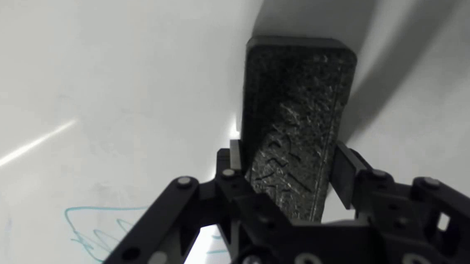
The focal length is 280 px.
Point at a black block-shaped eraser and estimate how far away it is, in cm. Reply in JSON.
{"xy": [295, 92], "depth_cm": 13.7}
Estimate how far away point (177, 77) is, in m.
0.18
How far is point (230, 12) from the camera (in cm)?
15.6
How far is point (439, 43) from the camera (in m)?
0.15
